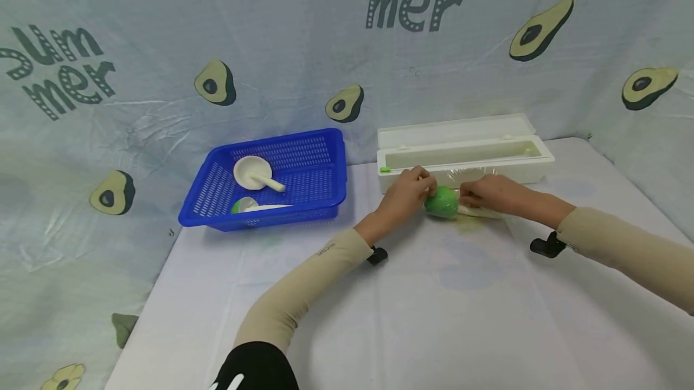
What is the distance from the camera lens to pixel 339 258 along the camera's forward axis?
394mm

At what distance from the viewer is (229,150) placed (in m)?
0.658

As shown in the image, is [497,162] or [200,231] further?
[200,231]

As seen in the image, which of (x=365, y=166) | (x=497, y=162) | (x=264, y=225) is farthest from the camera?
(x=365, y=166)

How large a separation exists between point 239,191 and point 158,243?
212mm

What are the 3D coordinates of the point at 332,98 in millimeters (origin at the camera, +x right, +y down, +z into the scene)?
(-38, -236, 570)

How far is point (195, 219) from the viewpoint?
0.540m

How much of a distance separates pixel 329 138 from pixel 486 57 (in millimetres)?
371

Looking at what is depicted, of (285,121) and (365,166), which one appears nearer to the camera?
(285,121)

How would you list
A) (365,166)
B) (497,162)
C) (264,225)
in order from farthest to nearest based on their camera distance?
(365,166)
(264,225)
(497,162)

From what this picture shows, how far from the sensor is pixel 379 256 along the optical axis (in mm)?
474

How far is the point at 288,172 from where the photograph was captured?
2.286 feet

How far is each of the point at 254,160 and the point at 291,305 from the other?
432mm

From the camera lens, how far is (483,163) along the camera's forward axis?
0.513 m

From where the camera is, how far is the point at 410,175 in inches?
18.73

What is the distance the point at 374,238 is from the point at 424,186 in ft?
0.443

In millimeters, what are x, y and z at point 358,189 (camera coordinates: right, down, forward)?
(20, -17, 637)

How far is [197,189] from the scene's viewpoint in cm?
57.6

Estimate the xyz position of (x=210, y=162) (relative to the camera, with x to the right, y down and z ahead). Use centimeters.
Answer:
(-33.8, -8.8, 62.7)

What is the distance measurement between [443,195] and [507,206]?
111 millimetres

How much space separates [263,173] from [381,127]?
32.4 cm

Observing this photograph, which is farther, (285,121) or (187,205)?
(285,121)

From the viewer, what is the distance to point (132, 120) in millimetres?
519
